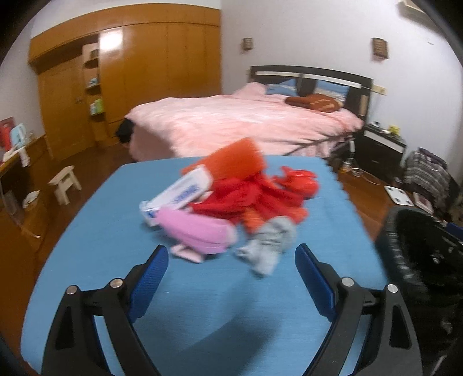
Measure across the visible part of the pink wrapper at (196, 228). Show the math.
Real size ≈ 3.9 cm
Edges: (191, 248), (200, 215)
Size in the image = √((200 - 191)² + (248 - 215)²) = 34 px
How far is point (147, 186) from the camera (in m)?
0.360
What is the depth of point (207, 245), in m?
0.188
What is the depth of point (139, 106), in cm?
130.8
